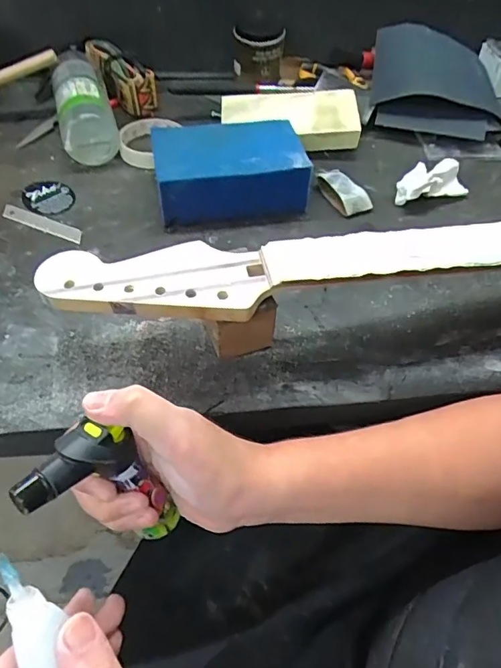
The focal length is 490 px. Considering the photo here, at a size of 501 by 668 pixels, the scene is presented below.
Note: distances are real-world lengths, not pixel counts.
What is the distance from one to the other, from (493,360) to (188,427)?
0.940 feet

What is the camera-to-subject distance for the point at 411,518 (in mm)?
371

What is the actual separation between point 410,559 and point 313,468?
0.170 m

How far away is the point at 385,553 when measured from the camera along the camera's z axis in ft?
1.439

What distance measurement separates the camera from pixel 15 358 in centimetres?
41.0

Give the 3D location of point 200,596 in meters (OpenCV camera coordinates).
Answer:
(-0.052, 0.272, 0.502)

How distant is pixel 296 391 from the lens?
1.313ft

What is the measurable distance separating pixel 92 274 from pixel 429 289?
31.4 cm

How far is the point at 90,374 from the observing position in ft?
1.318

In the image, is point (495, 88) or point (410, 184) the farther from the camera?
point (495, 88)

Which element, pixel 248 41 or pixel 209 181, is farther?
pixel 248 41

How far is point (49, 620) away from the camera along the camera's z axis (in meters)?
0.255

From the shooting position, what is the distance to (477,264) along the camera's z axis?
394 millimetres

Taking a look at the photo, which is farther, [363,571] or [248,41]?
[248,41]

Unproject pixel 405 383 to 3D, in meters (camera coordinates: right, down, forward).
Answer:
(0.130, 0.041, 0.408)

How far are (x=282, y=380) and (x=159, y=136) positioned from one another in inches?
12.44

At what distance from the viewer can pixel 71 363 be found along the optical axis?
0.408 m

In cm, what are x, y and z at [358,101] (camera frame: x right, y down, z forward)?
(14.5, -31.2, 65.1)

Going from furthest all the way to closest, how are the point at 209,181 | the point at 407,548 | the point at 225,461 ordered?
the point at 209,181
the point at 407,548
the point at 225,461

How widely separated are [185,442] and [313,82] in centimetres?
61.8

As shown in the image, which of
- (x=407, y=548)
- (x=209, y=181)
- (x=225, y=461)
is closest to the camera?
(x=225, y=461)

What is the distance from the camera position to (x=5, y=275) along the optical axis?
47.2cm

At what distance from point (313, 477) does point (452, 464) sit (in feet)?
0.356
